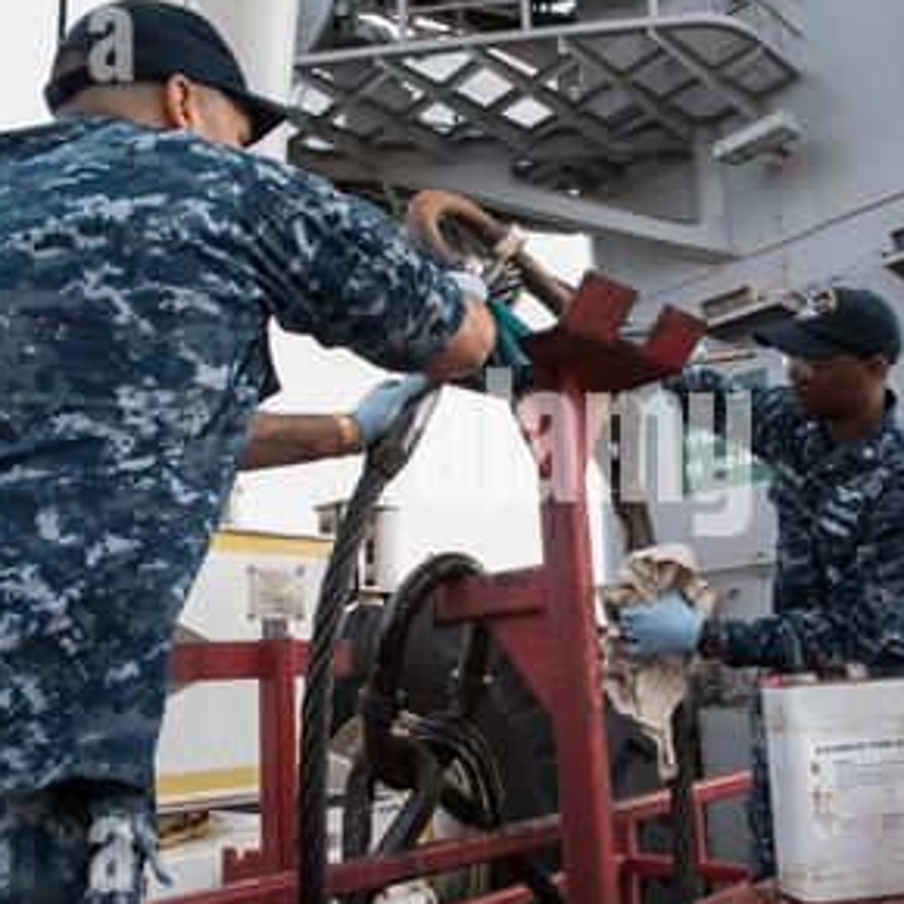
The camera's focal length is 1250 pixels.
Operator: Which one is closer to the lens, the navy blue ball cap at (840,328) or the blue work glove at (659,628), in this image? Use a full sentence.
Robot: Between the navy blue ball cap at (840,328) and the blue work glove at (659,628), the lens is nearest to the blue work glove.
